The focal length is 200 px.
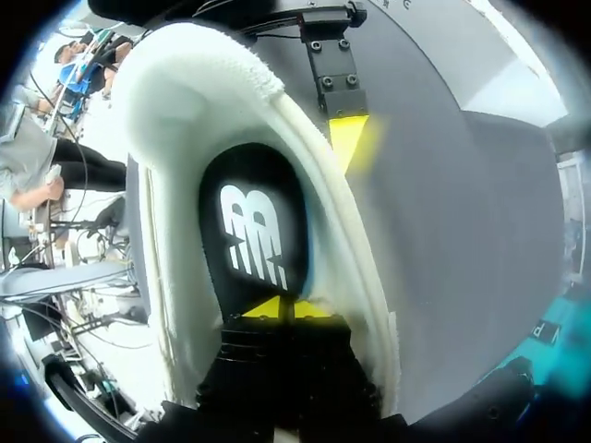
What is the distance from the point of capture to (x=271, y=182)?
9.6 cm

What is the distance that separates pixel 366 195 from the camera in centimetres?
12.4

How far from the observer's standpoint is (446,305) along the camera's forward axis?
4.34 inches

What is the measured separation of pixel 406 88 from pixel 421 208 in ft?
0.347

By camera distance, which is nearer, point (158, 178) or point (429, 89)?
point (158, 178)

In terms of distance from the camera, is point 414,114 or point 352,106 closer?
point 352,106

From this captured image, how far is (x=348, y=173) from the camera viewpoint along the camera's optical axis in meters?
0.126

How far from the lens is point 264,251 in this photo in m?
0.102

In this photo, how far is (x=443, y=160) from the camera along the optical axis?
0.112 metres

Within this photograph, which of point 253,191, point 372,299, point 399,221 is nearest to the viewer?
point 372,299

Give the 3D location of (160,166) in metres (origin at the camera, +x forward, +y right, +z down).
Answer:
(0.073, -0.060, -0.026)

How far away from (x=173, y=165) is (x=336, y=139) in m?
0.079

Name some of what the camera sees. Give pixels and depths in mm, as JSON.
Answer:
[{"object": "black insole", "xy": [255, 230], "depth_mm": 100}]

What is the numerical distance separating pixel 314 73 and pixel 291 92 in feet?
0.230

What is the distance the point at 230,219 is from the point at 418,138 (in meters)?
0.146

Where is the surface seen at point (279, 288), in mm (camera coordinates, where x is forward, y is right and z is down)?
(105, -6, 37)

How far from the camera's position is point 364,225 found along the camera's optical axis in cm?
12.4

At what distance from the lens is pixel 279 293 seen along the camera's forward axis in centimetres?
10.6
